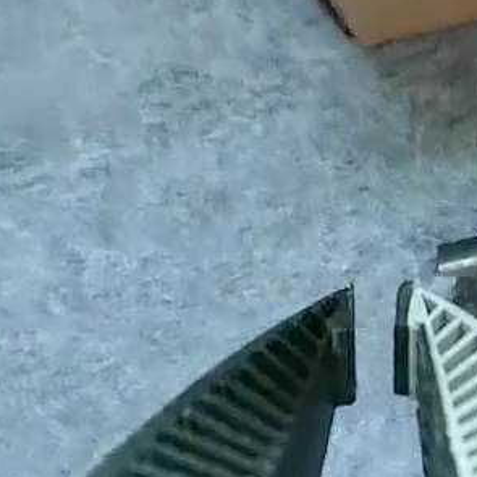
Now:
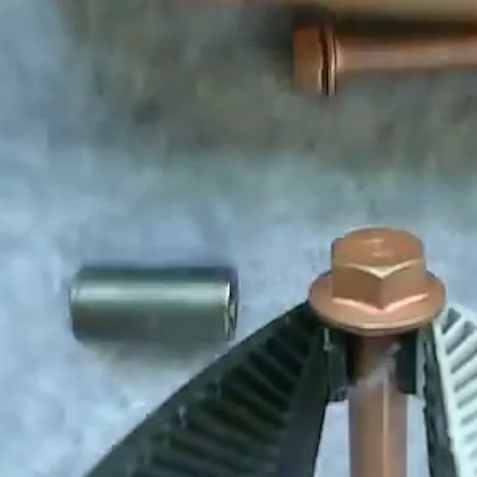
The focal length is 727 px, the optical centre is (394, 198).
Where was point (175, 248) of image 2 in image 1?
out of view
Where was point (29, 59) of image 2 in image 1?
[358, 103]
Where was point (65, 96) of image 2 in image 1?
[391, 124]
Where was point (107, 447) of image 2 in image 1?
out of view
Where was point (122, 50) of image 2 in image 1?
[425, 76]
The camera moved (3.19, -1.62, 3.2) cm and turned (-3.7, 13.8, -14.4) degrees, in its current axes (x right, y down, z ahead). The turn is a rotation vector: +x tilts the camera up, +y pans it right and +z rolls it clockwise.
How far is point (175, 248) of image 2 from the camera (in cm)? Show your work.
In image 1: out of view, so can't triangulate
Depth by eye: about 17.1 cm
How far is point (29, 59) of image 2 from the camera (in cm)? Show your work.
In image 1: (358, 103)
Lens distortion: small
With the camera's turn undone = (358, 103) rotated by (3.7, -13.8, 14.4) degrees = (210, 22)
Shift in x = 210 - 29 = 181 px
Pixels from centre = 210 - 394 = -184 px
Depth = (focal length * move right - pixels from centre * move ahead) / shift = (727 * 3.19 - (-184) * 3.2) / 181 = (2319.13 - (-588.8)) / 181 = 2907.93 / 181 = 16.1 cm
